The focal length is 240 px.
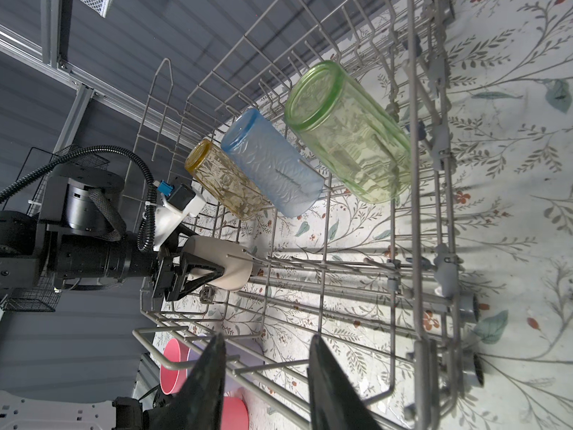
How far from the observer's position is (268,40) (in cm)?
52.5

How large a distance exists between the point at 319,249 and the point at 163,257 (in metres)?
0.224

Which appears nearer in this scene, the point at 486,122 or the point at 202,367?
the point at 202,367

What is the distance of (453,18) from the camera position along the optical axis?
32.7 centimetres

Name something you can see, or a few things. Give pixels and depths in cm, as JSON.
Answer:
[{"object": "beige cup", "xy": [229, 267], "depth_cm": 37.3}]

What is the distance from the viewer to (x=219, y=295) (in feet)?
1.745

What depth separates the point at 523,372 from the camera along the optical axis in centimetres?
21.1

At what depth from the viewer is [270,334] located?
0.404 meters

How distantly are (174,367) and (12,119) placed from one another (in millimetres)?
806

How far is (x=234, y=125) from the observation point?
1.009 feet

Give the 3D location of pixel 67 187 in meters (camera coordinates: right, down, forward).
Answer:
(-0.227, -0.026, 0.231)

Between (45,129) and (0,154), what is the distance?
11.7 cm

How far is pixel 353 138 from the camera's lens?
0.696 ft

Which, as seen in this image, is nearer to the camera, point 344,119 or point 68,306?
point 344,119

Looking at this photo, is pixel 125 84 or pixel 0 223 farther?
pixel 125 84

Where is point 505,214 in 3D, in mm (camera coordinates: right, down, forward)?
(205, 0, 244)

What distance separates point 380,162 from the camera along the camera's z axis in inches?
9.24

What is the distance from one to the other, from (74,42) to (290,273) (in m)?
0.776
